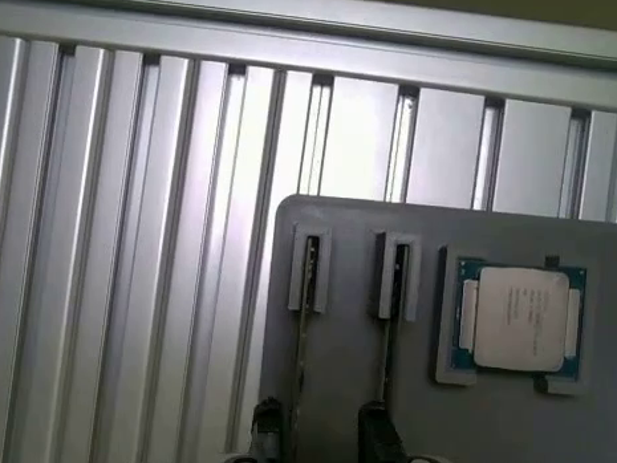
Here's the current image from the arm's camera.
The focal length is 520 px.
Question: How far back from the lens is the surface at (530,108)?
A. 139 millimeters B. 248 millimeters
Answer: B

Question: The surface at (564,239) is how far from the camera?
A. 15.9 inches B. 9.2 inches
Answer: B

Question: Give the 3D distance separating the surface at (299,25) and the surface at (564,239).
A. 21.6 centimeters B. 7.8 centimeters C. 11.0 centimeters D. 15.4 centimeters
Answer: D

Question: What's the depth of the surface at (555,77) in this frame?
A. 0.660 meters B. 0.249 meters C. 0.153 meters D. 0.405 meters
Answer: B

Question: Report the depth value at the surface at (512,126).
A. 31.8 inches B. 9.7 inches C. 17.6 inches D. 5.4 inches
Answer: B

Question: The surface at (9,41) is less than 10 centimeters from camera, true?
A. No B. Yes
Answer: A

